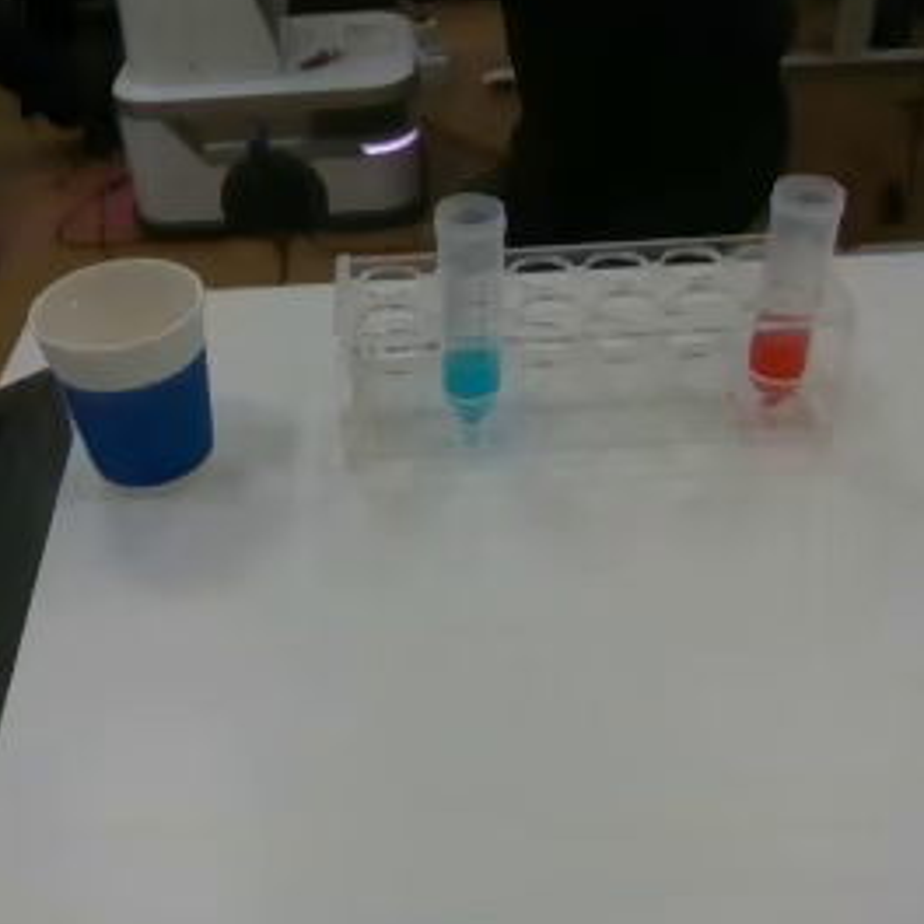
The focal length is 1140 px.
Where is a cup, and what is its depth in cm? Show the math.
Pixel: (117, 320)
Endpoints: (115, 264), (130, 488)
Size in the image = sqrt((130 - 115)^2 + (488 - 264)^2) = 225 px
Real size ≈ 10.6 cm
Distance = focal length * real size / size in the image = 1140 * 10.6 / 225 = 53.7 cm
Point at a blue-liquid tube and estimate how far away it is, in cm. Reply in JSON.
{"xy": [467, 218], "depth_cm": 50.0}
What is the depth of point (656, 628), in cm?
46.9
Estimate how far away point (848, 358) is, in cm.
60.5
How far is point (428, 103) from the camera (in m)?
2.711
